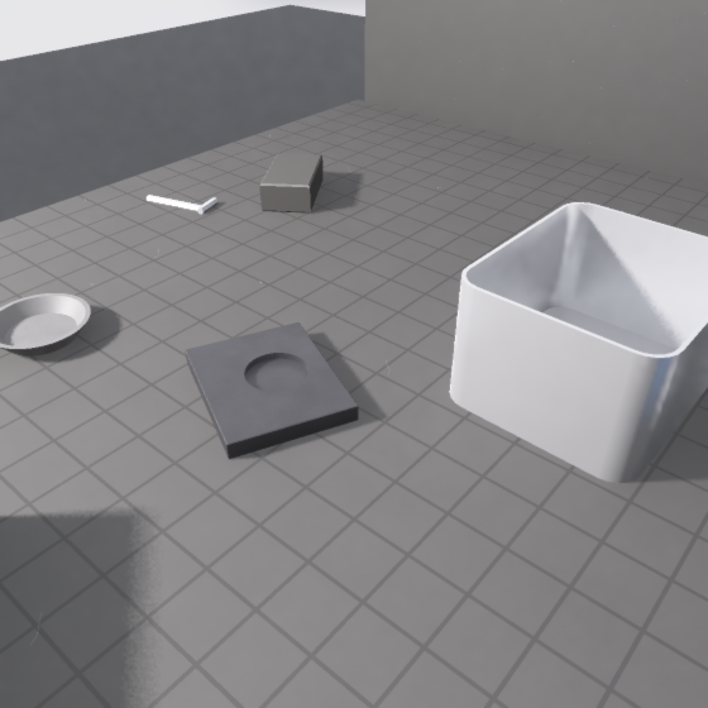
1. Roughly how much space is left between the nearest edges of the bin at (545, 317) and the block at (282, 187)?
230 mm.
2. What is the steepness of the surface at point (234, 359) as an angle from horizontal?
0°.
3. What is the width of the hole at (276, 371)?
37 mm.
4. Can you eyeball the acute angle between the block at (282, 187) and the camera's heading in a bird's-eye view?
6°.
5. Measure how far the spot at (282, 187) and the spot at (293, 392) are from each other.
262 mm.
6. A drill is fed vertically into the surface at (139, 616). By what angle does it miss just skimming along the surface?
90°.
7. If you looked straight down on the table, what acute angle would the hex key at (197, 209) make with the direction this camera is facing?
66°.
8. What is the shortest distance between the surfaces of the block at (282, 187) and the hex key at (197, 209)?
41 mm.
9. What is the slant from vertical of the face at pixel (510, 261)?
0°.
